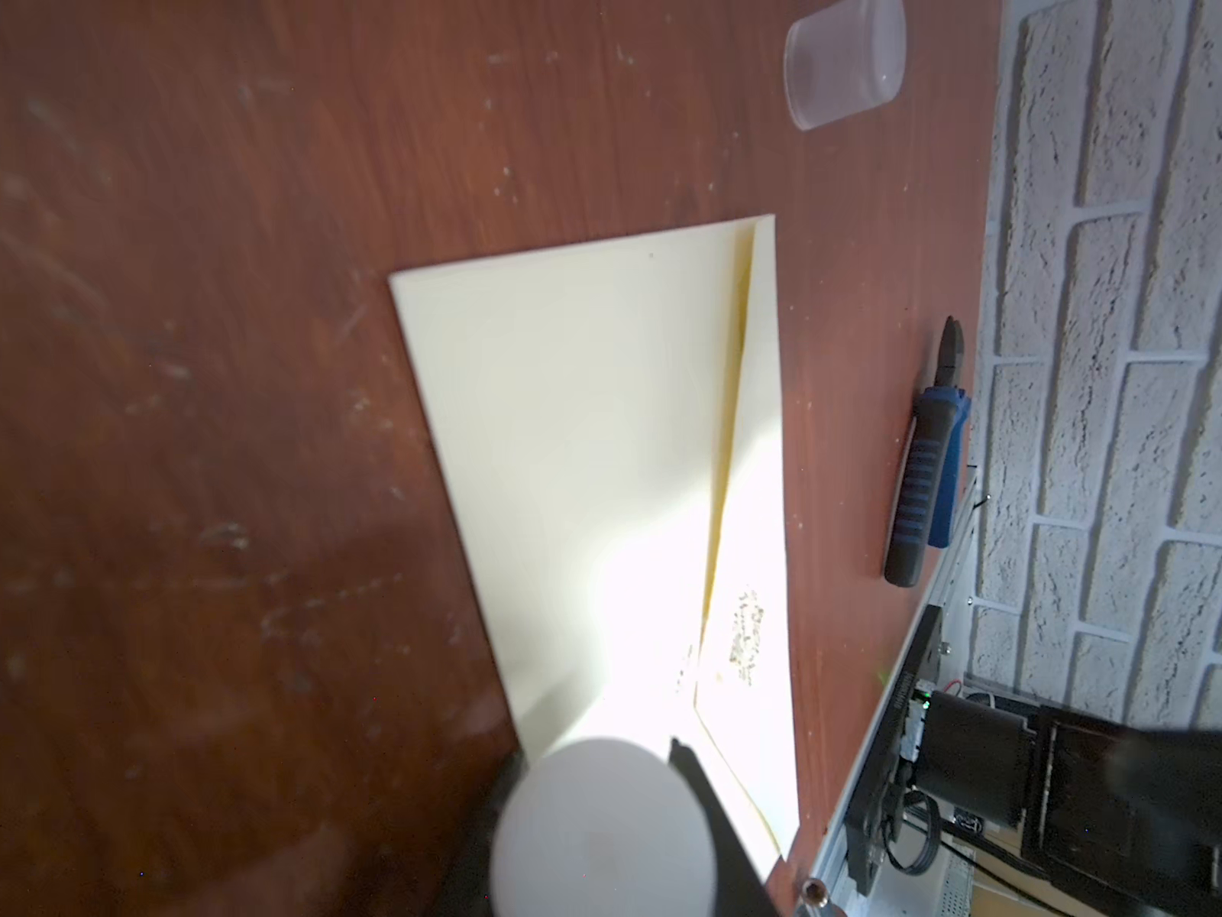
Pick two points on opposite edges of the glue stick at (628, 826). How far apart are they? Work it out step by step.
Real span: about 2.3 cm
Edges: (496, 826), (709, 826)
Span in the image = 709 - 496 = 213 px
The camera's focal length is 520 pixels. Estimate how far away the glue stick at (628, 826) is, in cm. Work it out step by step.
Distance from the camera = focal length * real span / span in the image = 520 * 2.3 / 213 = 5.6 cm
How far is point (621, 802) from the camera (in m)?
0.056
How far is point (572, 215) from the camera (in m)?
0.093
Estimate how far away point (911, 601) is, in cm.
36.8
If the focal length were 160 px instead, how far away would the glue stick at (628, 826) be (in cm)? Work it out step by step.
Distance from the camera = focal length * real span / span in the image = 160 * 2.3 / 213 = 1.7 cm
